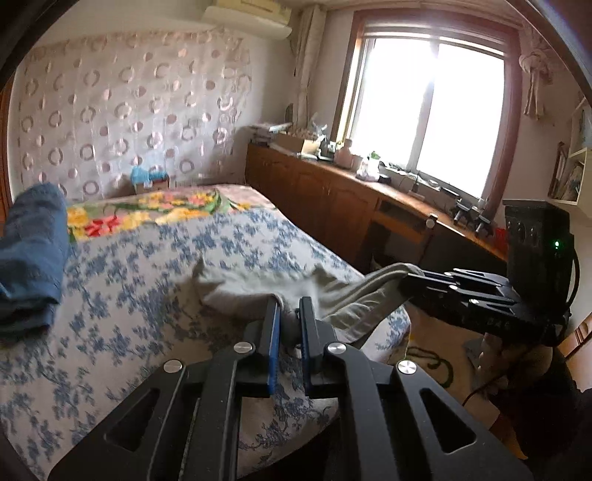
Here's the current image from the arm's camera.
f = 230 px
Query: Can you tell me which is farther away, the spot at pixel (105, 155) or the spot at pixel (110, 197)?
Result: My answer is the spot at pixel (110, 197).
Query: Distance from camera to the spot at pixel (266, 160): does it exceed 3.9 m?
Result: No
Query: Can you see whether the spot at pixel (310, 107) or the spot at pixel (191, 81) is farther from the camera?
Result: The spot at pixel (310, 107) is further away.
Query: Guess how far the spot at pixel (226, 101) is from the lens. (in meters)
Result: Depth: 1.75 m.
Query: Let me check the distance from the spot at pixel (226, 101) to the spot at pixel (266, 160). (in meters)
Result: About 0.71 m.
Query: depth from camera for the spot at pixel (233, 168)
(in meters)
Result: Close to 2.18 m.
